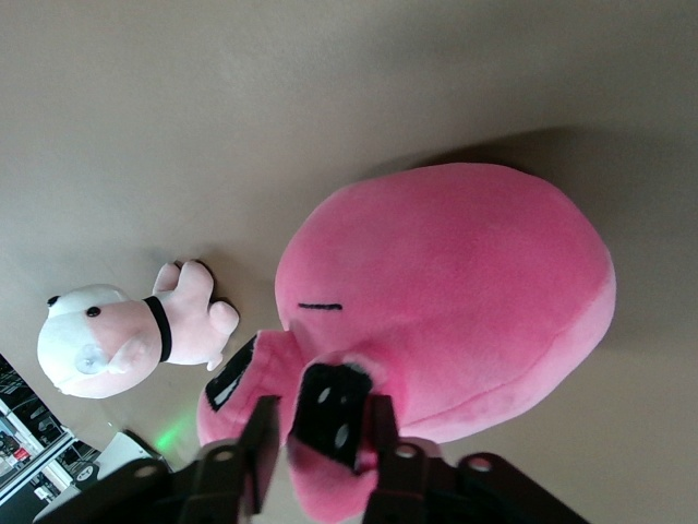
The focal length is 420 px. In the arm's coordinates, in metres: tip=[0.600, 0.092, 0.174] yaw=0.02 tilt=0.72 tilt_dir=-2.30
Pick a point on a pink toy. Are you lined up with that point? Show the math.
Pink toy: at (449, 289)
Where the gripper would land if lowered straight down: (323, 417)
Error right in the picture ≈ 0.026 m
Error up in the picture ≈ 0.032 m
Picture right, in the arm's axes = (cos(yaw), sin(yaw)) = (cos(0.02), sin(0.02)) = (1.000, 0.020)
Picture up, in the arm's axes = (-sin(yaw), cos(yaw)) = (-0.020, 1.000)
Move = error right × picture right + error up × picture up = 0.026 × (1.000, 0.020) + 0.032 × (-0.020, 1.000) = (0.025, 0.033) m
Goal = tip + move = (0.600, 0.092) + (0.025, 0.033) = (0.625, 0.125) m
Length of the move = √(0.025² + 0.033²) = 0.041 m
Lined up (within 0.02 m)? 0.041 ≥ 0.02, so no
